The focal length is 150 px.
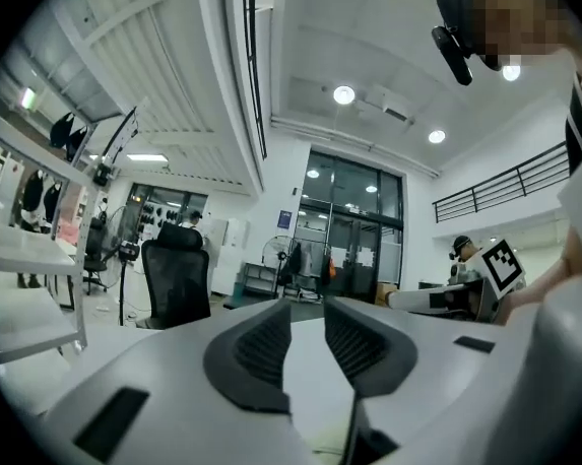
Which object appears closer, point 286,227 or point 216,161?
point 216,161

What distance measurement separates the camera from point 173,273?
85.4 cm

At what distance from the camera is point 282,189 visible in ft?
12.546

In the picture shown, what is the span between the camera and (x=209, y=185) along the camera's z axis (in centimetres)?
365.1

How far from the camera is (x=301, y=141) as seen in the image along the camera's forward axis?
13.370 ft

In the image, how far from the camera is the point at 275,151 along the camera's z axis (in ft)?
13.033

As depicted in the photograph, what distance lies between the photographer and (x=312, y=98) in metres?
3.213

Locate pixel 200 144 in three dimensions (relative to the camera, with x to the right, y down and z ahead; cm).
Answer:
(-141.4, -132.7, 197.6)

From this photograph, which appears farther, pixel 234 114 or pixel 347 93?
pixel 347 93

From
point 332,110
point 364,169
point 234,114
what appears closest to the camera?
point 234,114

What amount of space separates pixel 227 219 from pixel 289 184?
1.804m

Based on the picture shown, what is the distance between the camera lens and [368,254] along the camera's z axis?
3.920 m

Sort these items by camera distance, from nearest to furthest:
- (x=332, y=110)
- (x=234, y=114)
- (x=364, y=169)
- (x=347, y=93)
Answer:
(x=234, y=114)
(x=347, y=93)
(x=332, y=110)
(x=364, y=169)

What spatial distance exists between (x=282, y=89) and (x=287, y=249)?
3.989m

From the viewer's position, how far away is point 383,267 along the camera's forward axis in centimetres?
385.5

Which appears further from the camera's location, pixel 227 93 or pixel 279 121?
pixel 279 121

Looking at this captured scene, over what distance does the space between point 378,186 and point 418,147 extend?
1901 millimetres

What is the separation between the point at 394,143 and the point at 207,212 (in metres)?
5.745

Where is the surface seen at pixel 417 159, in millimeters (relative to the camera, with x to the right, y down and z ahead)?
(4312, -2476, 3874)

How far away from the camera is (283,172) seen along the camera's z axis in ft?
12.791

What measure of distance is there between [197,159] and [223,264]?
2.251 m

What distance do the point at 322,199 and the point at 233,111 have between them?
3.126 m

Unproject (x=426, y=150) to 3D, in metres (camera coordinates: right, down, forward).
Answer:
(4.290, -2.611, 3.418)
